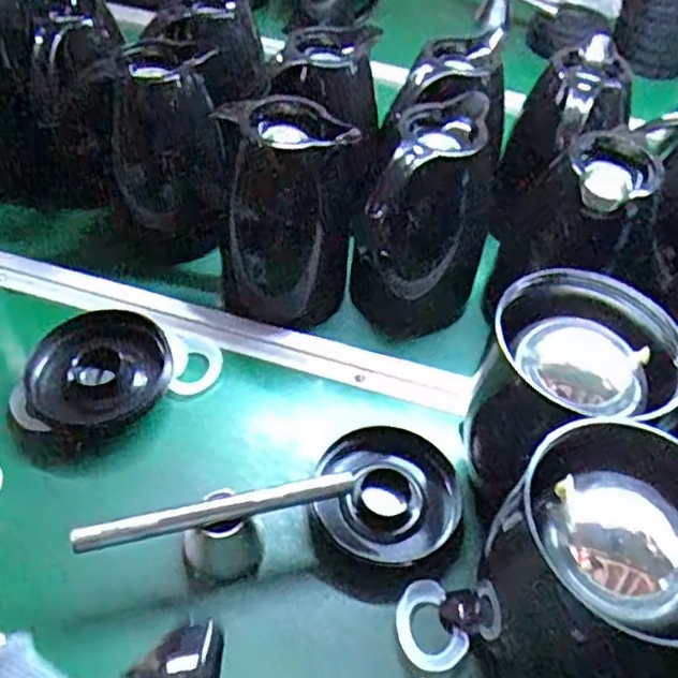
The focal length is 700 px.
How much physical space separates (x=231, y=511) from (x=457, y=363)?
0.344 m

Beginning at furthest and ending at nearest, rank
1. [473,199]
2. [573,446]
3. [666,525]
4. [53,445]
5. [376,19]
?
1. [376,19]
2. [473,199]
3. [53,445]
4. [573,446]
5. [666,525]

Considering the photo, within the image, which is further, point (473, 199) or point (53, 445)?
point (473, 199)

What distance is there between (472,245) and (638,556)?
0.356 m

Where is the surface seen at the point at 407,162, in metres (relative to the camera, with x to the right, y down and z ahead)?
(0.056, -0.145, 0.573)

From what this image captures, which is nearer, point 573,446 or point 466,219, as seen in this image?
point 573,446

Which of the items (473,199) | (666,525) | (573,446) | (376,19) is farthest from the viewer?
(376,19)

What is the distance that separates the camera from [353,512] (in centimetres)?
56.1

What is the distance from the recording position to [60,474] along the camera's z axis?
1.866 ft

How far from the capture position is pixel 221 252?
0.711 m

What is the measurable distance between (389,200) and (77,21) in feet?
1.232

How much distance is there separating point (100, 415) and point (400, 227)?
31.5cm

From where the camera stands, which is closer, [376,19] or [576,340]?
[576,340]

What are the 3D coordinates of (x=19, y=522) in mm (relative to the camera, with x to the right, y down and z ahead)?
(-236, 136, 517)

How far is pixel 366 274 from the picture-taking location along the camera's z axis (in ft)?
2.227

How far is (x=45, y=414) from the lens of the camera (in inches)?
23.53

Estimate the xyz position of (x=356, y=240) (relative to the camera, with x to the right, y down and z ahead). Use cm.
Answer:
(1.7, -9.2, 65.2)

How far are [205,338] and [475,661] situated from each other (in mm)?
366

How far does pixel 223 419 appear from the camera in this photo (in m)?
0.618

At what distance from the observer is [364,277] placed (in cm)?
68.3

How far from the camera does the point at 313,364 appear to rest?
67.4 cm

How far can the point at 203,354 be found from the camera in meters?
0.668

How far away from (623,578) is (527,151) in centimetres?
45.3
